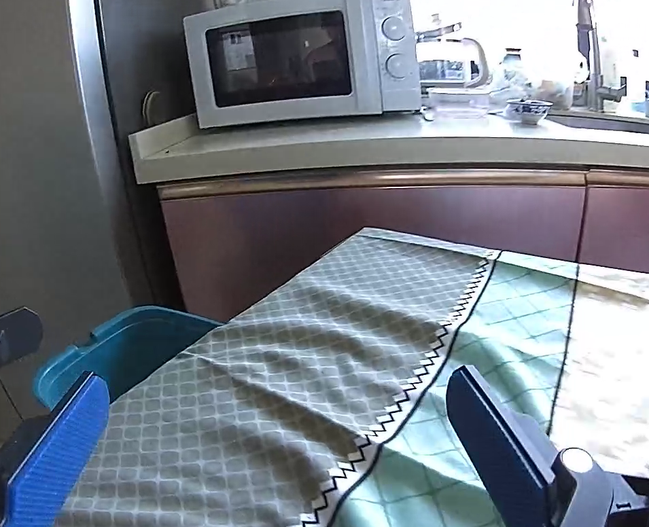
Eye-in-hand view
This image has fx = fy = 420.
**Question:** Which is closest to the camera between the point at [348, 130] and the green checked tablecloth near [613, 332]? Return JSON.
**Answer:** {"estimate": "green checked tablecloth near [613, 332]"}

**Question:** What's the z-distance of the point at [188, 433] from the camera? I need it in cm. Return JSON.
**Answer:** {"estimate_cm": 23.0}

**Question:** Say whether the point at [55, 211] is located less than 30 centimeters from the camera that shot this. Return JSON.
**Answer:** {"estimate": false}

**Question:** Determine the distance from the point at [348, 130] to the green checked tablecloth near [613, 332]. I need it in cm. Return JSON.
**Answer:** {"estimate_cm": 51.9}

**Question:** distance camera the point at [397, 240]
I need it in cm. Return JSON.
**Answer:** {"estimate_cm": 45.6}

**Question:** How much distance separates the camera from the point at [266, 7]? I need it in cm. Return JSON.
**Answer:** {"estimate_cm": 68.1}

